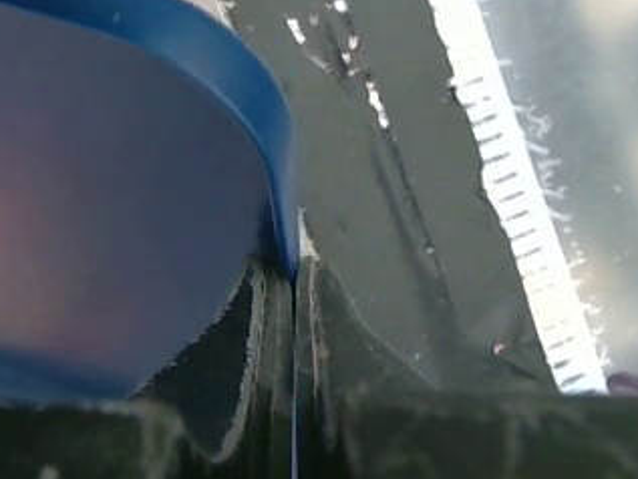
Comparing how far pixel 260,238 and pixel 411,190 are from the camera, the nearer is pixel 260,238.
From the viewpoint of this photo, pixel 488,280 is 44 centimeters away.
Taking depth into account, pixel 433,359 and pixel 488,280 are 5 centimeters apart.
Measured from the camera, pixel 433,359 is 44 centimeters away.
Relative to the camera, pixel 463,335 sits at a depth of 44 centimeters.
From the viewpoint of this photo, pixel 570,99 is 43 centimeters away.
